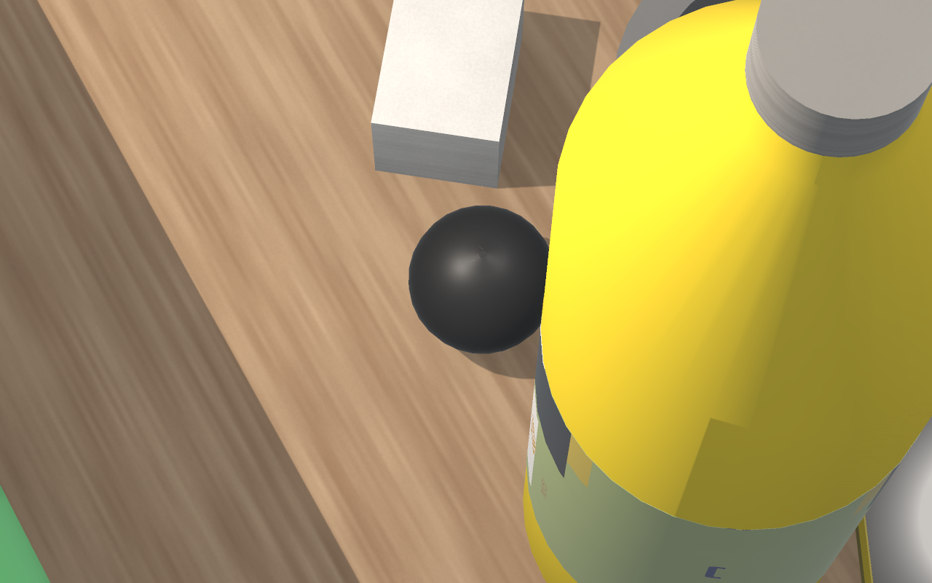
Question: Which is the closer of the two, the block seen at (447, 89) or the bottle seen at (735, 296)?
Answer: bottle

Question: Say the depth of the surface at (541, 557). (Unit: inches) Leave out the unit.
Answer: 25.8

Question: how far away is the ball seen at (480, 279) from the camera in this shot
(Unit: inches) Leave out the unit.
Answer: 25.7

